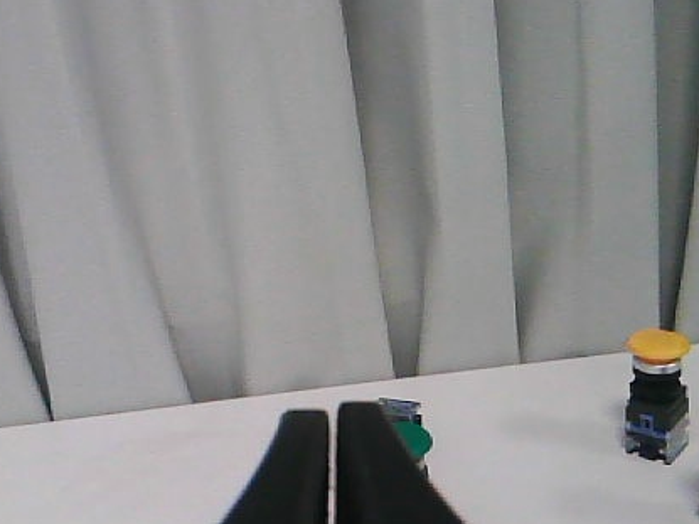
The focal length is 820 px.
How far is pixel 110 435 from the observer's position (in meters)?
0.65

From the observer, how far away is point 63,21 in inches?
22.12

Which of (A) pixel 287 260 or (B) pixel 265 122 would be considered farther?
(A) pixel 287 260

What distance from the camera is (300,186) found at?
0.62 metres

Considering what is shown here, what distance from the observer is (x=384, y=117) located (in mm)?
626

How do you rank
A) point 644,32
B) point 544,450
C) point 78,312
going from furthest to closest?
point 78,312
point 644,32
point 544,450

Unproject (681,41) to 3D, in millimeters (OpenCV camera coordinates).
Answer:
(248, -165, 618)

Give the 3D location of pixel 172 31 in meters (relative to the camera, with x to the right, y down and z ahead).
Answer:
(-0.126, -0.164, 0.588)

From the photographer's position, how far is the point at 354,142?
2.013 ft

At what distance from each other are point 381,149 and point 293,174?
7.2 cm

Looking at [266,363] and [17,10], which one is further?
[266,363]

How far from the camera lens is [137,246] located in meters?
0.64

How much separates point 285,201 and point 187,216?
0.08m

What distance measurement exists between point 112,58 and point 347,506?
0.55 meters

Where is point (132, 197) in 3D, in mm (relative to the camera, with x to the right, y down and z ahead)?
(-164, -48, 626)

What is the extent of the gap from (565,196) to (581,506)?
0.25 m

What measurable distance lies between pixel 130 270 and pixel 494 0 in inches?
13.17

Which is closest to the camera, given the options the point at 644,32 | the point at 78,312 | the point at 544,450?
the point at 544,450

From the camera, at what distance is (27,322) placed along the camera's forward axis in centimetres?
66.1

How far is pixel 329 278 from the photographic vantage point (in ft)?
2.13

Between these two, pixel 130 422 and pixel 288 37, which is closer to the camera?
pixel 288 37

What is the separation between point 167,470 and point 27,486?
0.10 meters

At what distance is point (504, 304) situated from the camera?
671mm
